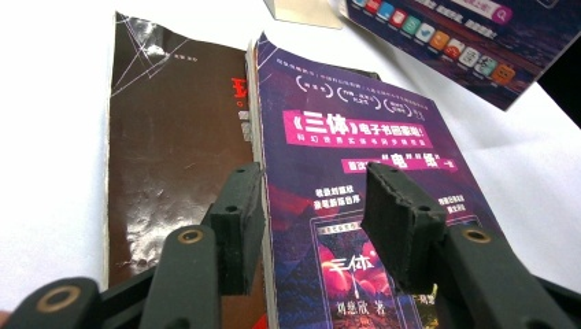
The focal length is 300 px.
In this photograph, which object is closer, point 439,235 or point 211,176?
point 439,235

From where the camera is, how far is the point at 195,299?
50 mm

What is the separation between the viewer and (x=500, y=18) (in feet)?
0.80

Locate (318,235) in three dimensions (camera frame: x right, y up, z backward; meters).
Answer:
(0.014, -0.035, -0.147)

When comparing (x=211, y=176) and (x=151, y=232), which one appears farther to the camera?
(x=211, y=176)

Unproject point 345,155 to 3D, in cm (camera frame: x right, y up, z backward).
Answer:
(3.4, 0.6, -18.4)

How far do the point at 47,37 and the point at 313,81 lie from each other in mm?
154

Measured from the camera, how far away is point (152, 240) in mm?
121

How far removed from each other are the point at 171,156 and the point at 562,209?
1.163 ft

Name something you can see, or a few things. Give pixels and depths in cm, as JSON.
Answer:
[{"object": "dark brown book", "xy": [170, 137], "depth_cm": 15.0}]

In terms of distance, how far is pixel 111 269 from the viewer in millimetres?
109

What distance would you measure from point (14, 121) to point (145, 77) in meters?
0.06

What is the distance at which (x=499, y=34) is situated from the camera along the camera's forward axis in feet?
0.82

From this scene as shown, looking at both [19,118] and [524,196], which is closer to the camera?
[19,118]

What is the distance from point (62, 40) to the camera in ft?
0.53

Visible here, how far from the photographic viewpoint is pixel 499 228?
0.695 feet

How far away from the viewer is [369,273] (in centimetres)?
14.7

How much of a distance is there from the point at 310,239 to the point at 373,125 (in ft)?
0.35
